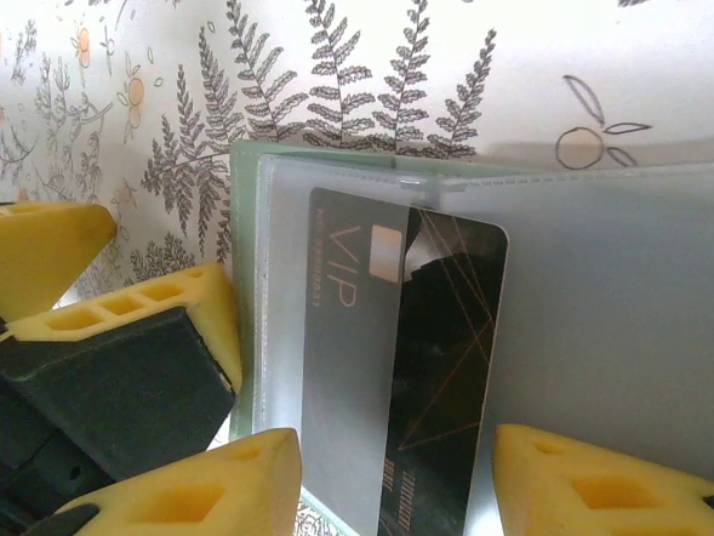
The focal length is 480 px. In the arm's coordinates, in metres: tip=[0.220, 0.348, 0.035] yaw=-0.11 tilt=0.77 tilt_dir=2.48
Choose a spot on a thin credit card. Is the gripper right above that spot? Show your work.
Thin credit card: pixel (405, 279)
Where the gripper would land: (429, 430)
Error right in the image ~ -0.004 m
Error up in the image ~ 0.033 m
Image right, in the arm's axes = (cos(yaw), sin(yaw)) = (cos(-0.11), sin(-0.11)) = (0.994, -0.110)
Image up, in the arm's axes = (-sin(yaw), cos(yaw)) = (0.110, 0.994)
Move = error right * image right + error up * image up = -0.004 * (0.994, -0.110) + 0.033 * (0.110, 0.994) = (0.000, 0.033) m
Target = tip + move = (0.220, 0.348) + (0.000, 0.033) = (0.220, 0.381) m
Length of the move = sqrt(0.000**2 + 0.033**2) = 0.033 m
Lined up (within 0.02 m)? 0.033 >= 0.02, so no
